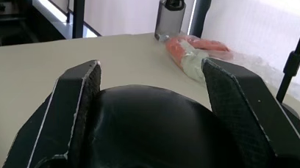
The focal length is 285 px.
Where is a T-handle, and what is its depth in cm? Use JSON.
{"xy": [160, 163], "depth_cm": 6.1}
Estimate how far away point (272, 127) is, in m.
0.060
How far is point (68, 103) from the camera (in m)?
0.068
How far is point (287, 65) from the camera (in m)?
0.606
